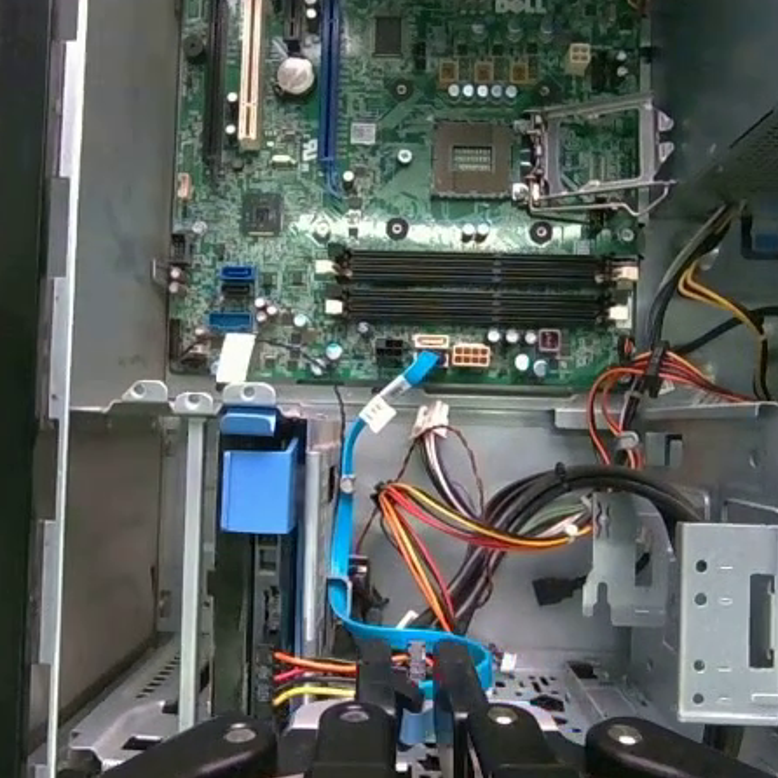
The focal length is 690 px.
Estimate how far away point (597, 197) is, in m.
0.35
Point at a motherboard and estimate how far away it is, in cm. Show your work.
Location: (414, 154)
Edges: (176, 170), (648, 184)
Apparent span = √((648 - 176)² + (184 - 170)²) = 472 px
Real span ≈ 24.1 cm
Distance from the camera = focal length · real span / apparent span = 690 · 24.1 / 472 = 35.2 cm
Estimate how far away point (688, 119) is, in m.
0.31
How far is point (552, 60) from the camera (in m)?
0.36
